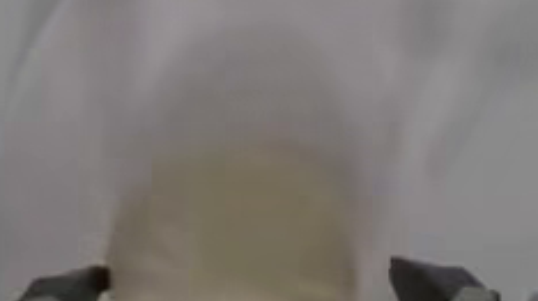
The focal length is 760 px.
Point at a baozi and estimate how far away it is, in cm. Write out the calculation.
Location: (231, 244)
Opposite edges: (111, 247), (355, 247)
Size in pixels = 355 - 111 = 244 px
True size ~ 8.5 cm
Depth = focal length * true size / size in pixels = 760 * 8.5 / 244 = 26.5 cm
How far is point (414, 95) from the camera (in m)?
0.256
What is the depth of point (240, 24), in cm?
25.0
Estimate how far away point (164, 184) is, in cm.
26.1
